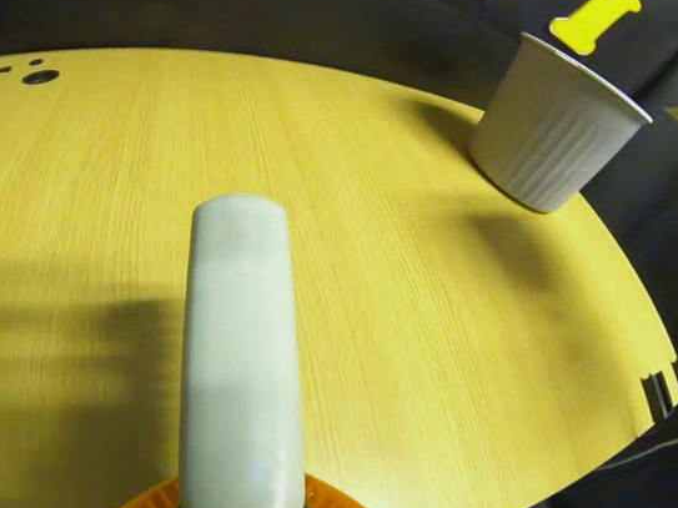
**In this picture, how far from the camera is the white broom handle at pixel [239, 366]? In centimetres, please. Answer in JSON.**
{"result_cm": 10.2}

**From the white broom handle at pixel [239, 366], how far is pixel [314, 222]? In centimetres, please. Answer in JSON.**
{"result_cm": 25.1}

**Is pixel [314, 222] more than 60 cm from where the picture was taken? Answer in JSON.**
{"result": false}

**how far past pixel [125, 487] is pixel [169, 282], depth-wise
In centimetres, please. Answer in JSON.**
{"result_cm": 10.0}

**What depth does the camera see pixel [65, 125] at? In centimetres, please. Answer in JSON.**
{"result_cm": 32.8}

